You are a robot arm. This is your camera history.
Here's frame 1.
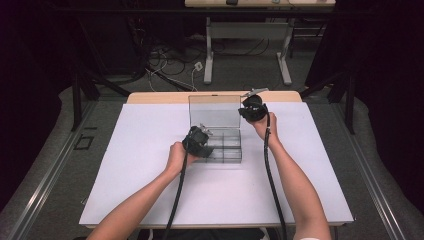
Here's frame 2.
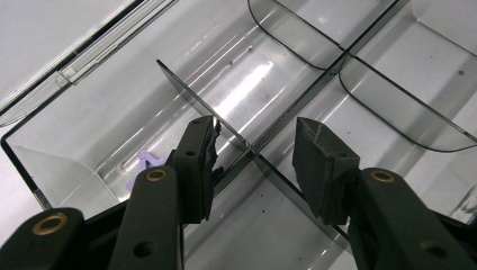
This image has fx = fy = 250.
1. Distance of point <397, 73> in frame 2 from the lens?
around 12.6 centimeters
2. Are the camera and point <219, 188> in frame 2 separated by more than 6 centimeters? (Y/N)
Y
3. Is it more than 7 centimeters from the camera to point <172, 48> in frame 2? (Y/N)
Y
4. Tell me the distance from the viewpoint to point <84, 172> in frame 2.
around 12.4 centimeters
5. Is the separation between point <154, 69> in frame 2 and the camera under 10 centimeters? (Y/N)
N
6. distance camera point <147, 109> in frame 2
around 13.1 centimeters
